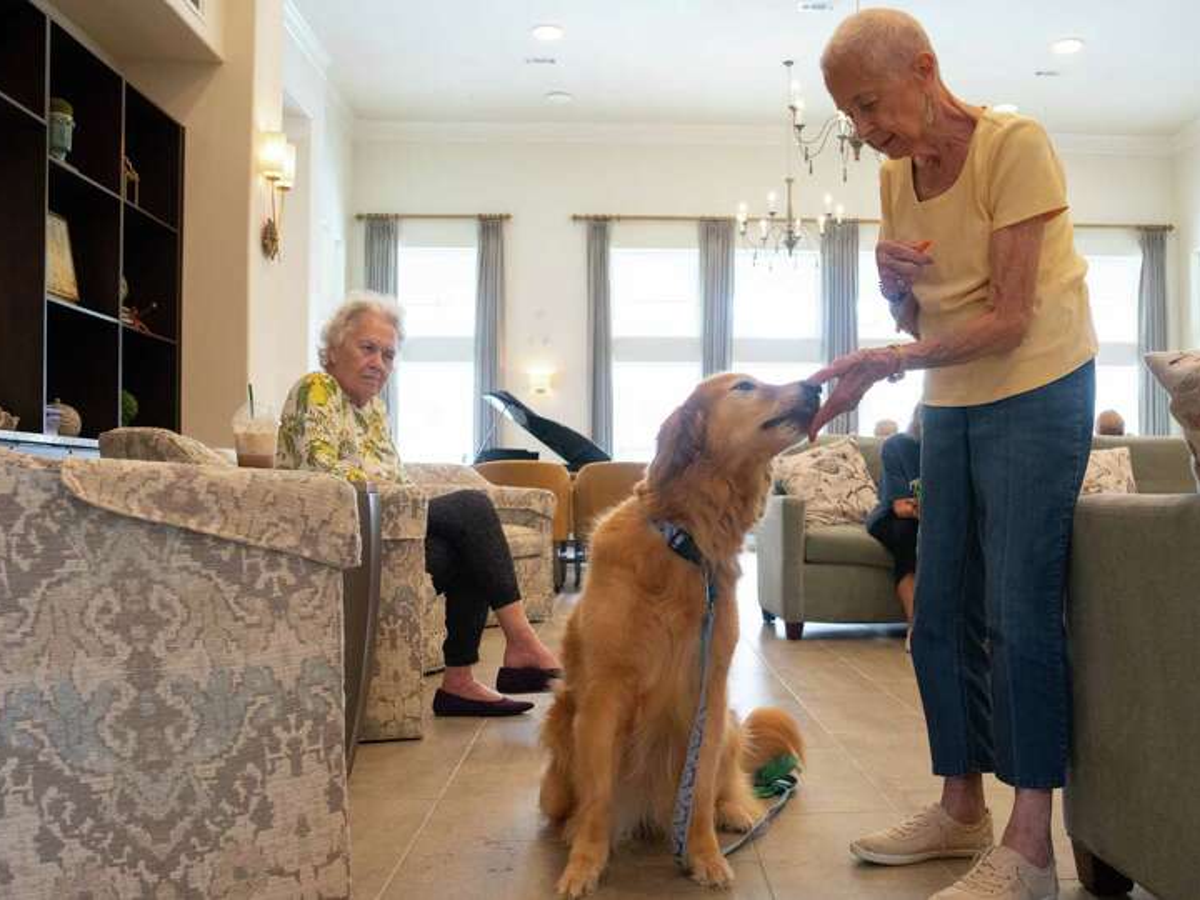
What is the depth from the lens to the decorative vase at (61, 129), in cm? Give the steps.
Opposite edges: (60, 98), (62, 161)
Physical size parallel to the image plane ≈ 24.1 cm
Apparent size = √((62 − 60)² + (161 − 98)²) = 63 px
Focal length ≈ 1090 px
Distance from the camera = focal length × physical size ÷ apparent size = 1090 × 24.1 ÷ 63 = 417.0 cm
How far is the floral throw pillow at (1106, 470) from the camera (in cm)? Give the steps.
Opposite edges: (1081, 486), (1137, 486)
Physical size parallel to the image plane ≈ 25.0 cm
Apparent size = 1137 − 1081 = 56 px
Distance from the camera = focal length × physical size ÷ apparent size = 1090 × 25.0 ÷ 56 = 486.6 cm
